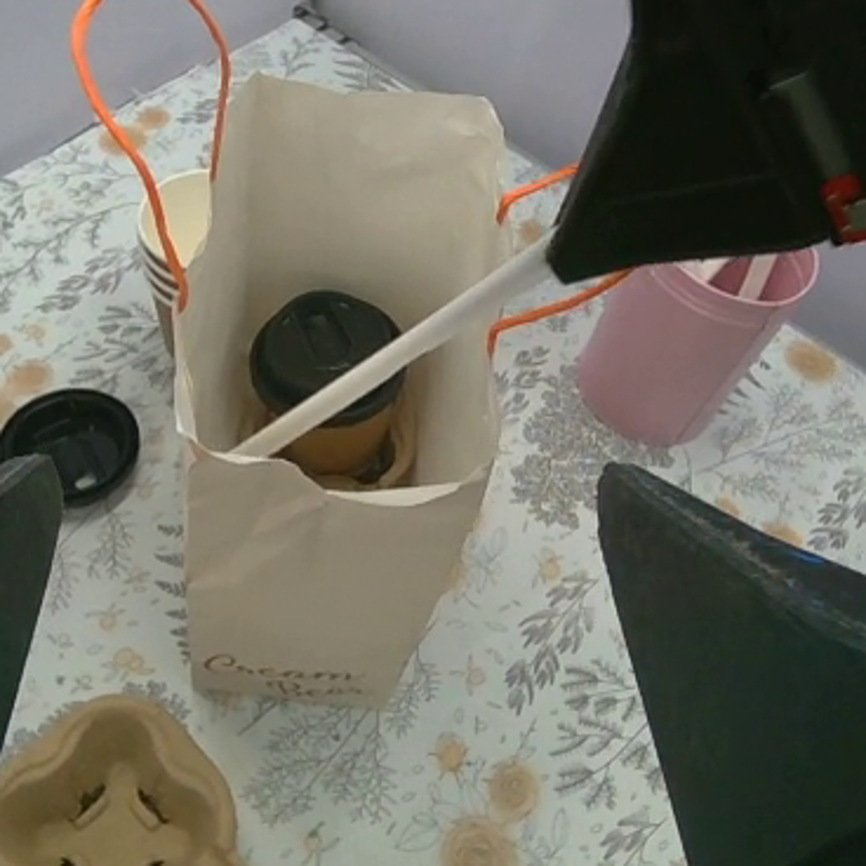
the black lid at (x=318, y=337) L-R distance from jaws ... Left by 0.9 centimetres.
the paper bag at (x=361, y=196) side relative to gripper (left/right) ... Right.
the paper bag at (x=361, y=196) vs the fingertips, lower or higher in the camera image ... Higher.
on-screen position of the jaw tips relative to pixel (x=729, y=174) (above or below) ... Below.
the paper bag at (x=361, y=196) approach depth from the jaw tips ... 29.8 centimetres.
